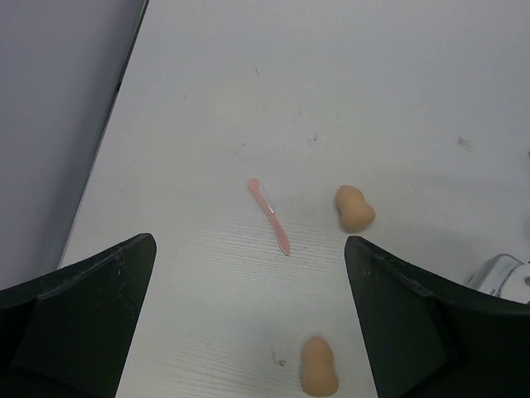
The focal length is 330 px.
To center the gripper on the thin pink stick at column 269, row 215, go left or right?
Looks like right.
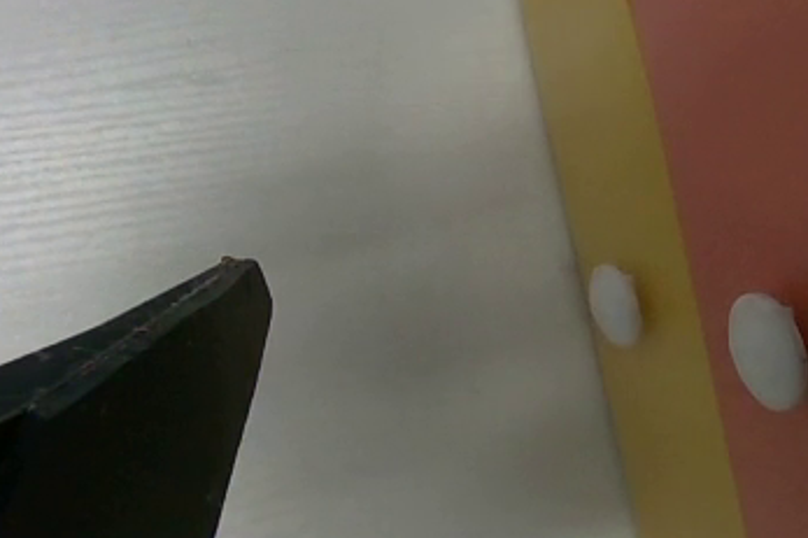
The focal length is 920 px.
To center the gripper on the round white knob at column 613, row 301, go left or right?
Looks like right.
